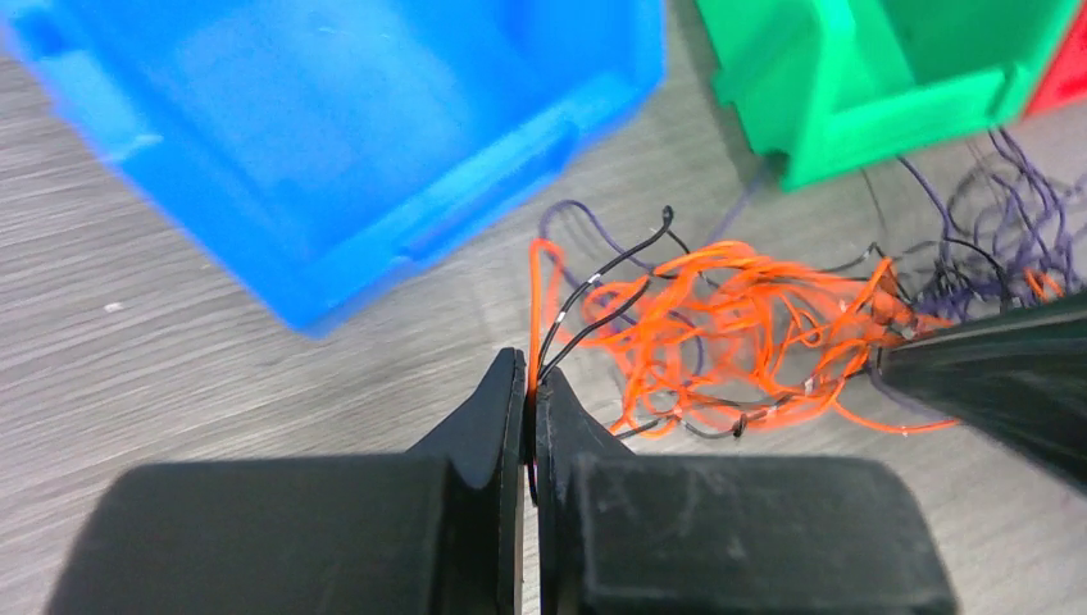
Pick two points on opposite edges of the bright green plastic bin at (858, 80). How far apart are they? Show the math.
Physical size ≈ 13.2 cm
Edge pixels: (718, 94), (1028, 94)
Apparent size = 1028 - 718 = 310 px
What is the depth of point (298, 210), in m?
0.221
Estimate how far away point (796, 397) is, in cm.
24.3
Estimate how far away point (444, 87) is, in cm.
23.8
